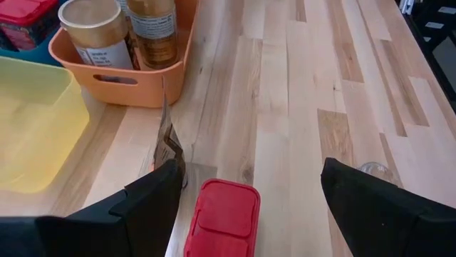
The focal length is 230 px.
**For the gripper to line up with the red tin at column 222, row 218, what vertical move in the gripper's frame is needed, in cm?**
6.3 down

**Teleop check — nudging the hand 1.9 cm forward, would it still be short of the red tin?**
yes

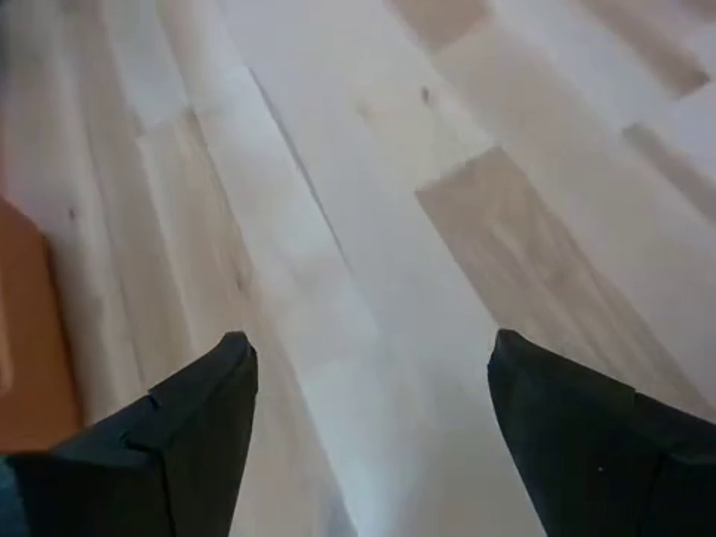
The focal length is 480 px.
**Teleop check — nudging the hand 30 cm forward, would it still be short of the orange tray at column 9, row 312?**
no

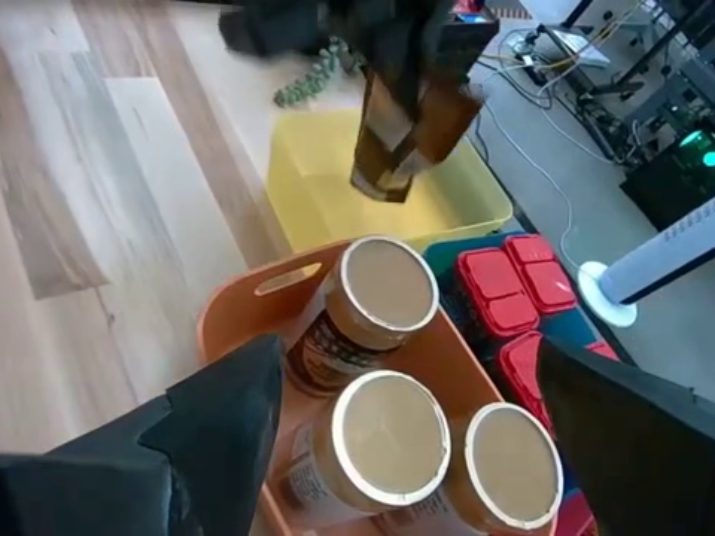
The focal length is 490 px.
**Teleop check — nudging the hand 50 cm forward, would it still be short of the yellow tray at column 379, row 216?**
no

